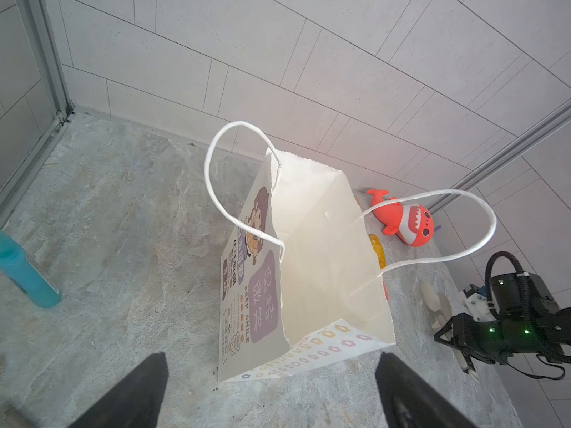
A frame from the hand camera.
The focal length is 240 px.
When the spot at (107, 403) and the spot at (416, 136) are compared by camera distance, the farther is the spot at (416, 136).
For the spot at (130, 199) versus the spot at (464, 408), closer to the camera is the spot at (130, 199).
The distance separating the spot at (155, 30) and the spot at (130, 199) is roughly 345 mm.
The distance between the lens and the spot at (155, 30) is 515 mm.
